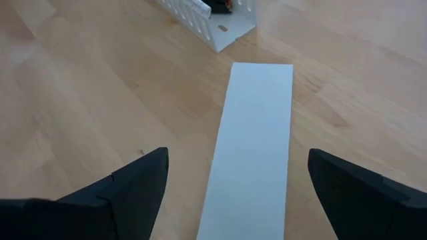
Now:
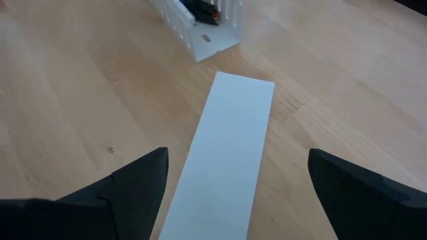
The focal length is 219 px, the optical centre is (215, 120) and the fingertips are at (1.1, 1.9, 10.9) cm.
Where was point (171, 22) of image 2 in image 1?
[187, 18]
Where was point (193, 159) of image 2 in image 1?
[219, 160]
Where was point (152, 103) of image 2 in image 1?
[176, 103]
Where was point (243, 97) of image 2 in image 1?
[263, 84]
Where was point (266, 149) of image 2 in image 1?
[293, 132]
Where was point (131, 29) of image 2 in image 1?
[146, 34]
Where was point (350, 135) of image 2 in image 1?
[384, 108]
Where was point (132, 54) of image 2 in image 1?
[150, 58]
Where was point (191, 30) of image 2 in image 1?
[208, 21]
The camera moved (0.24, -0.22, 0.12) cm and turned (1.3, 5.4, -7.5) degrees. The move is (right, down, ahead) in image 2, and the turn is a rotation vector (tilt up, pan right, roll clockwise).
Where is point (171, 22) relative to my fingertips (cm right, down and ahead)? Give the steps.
Match in image 1: (187, 18)
Lens distortion: small
Corrected for the turn = (187, 18) rotated by (-1.3, -5.4, 7.5) degrees = (180, 19)
Parallax in x = 180 - 171 = 9 px, too small to triangulate
Depth ~ 23.1 cm
Right of the camera ~ -4.6 cm
Down from the camera ~ -10.5 cm
From the fingertips = (right, down, depth) - fingertips = (-4.6, -10.5, 23.1) - (1.1, 1.9, 10.9) = (-5.7, -12.4, 12.2) cm
Between the fingers? no
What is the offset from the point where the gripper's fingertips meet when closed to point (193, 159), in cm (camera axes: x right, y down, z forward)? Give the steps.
Match in image 1: (219, 160)
Lens distortion: small
Corrected for the turn = (219, 160) rotated by (-1.3, -5.4, 7.5) degrees = (193, 164)
Parallax in y = 164 - 159 = 5 px, too small to triangulate
Depth ~ 16.5 cm
Right of the camera = (x - centre x) * depth / focal length = (193 - 215) * 16.5 / 219 = -1.7 cm
Down from the camera = (y - centre y) * depth / focal length = (159 - 120) * 16.5 / 219 = 2.9 cm
From the fingertips = (right, down, depth) - fingertips = (-1.7, 2.9, 16.5) - (1.1, 1.9, 10.9) = (-2.8, 1.0, 5.6) cm
Between the fingers? no
